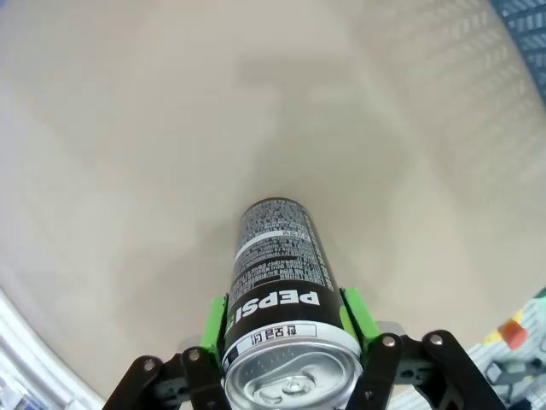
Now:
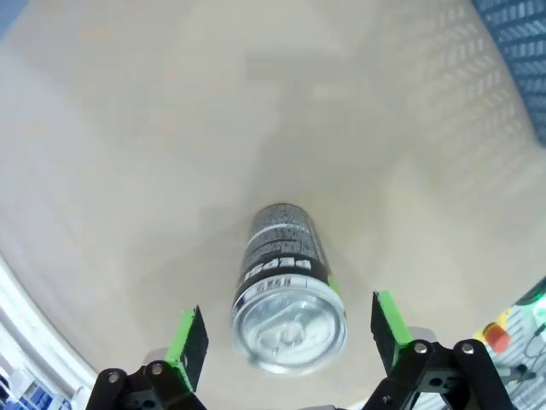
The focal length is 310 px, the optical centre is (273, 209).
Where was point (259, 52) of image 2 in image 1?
[244, 31]
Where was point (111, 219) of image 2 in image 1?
[91, 223]
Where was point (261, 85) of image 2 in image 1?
[247, 66]
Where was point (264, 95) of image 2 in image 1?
[250, 77]
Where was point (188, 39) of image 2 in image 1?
[166, 22]
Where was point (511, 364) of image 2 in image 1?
[526, 359]
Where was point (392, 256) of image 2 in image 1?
[402, 253]
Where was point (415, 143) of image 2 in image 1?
[422, 125]
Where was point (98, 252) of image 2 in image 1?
[80, 259]
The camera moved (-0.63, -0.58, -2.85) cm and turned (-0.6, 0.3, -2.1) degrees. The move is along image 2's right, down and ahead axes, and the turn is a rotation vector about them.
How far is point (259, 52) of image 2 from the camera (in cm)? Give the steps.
Match in image 1: (244, 31)
Lens distortion: too large to triangulate
Estimated depth ≈ 21.8 cm
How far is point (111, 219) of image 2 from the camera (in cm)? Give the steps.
Match in image 1: (91, 223)
Lens distortion: too large to triangulate
Estimated depth ≈ 25.8 cm
